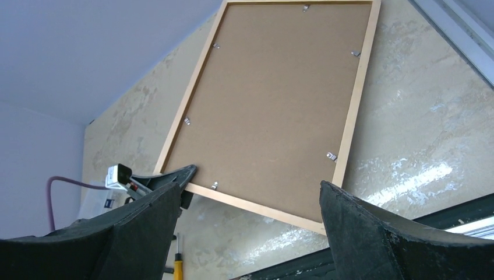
1. State whether the small metal clip @ column 333, row 157 appears left or right of the gripper. Use a full sentence.
To center on the small metal clip @ column 333, row 157, the arm must translate right.
2. How far forward of the tool tip is the small metal clip @ column 333, row 157, along the tool axis? Use a full sentence.
The small metal clip @ column 333, row 157 lies ahead of the gripper tips, along the gripper axis, by 17.5 cm.
